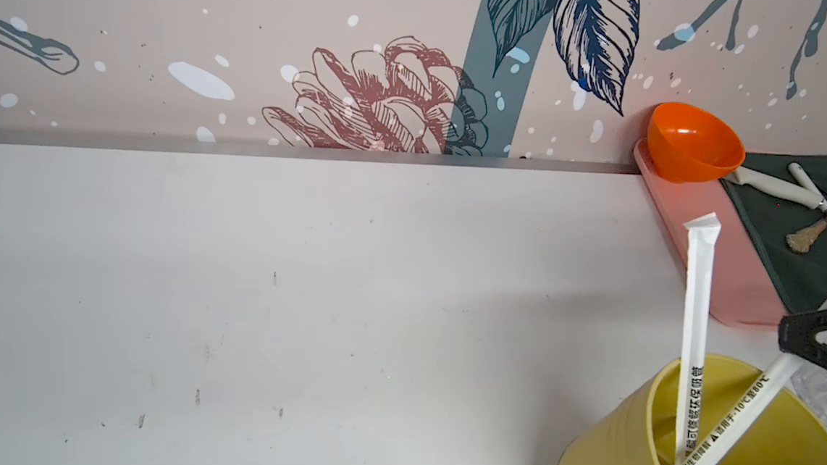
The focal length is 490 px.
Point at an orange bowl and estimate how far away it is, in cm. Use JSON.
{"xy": [699, 151], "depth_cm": 61.5}
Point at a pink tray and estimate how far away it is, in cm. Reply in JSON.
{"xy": [747, 304], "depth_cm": 52.4}
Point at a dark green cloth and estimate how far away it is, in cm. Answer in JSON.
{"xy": [805, 277], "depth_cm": 55.8}
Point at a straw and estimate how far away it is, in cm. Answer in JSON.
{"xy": [704, 229], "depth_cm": 23.3}
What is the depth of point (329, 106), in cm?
55.1
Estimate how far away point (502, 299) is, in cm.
47.2
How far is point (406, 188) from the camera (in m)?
0.536
